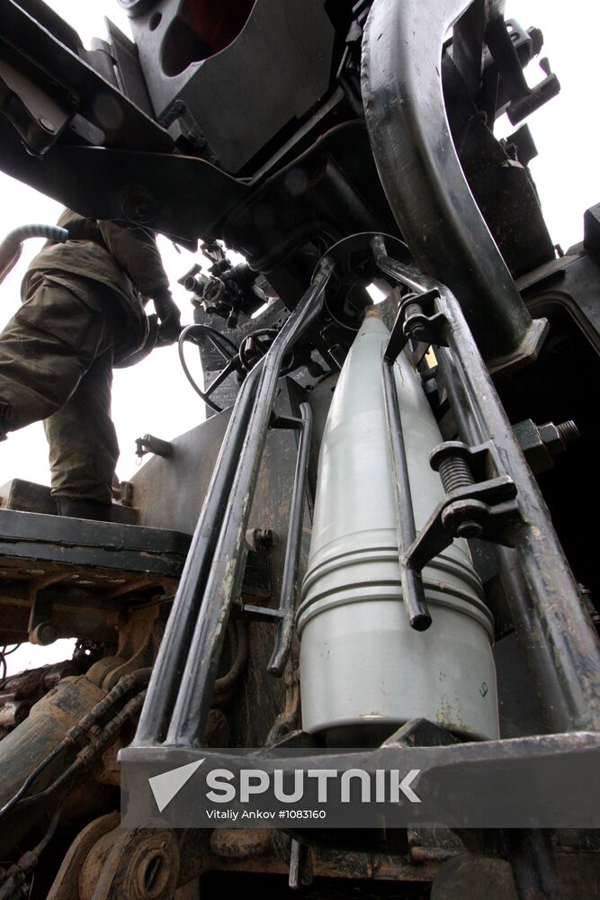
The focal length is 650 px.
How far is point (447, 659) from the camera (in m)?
0.817
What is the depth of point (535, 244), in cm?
173.4
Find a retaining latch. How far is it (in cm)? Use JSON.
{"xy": [468, 501], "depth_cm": 70.4}
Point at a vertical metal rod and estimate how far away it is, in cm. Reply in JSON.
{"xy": [235, 530], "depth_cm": 95.4}
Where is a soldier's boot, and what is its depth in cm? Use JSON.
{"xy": [84, 508], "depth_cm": 214.8}
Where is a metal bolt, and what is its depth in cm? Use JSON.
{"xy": [456, 478], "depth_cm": 74.6}
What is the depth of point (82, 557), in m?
1.426
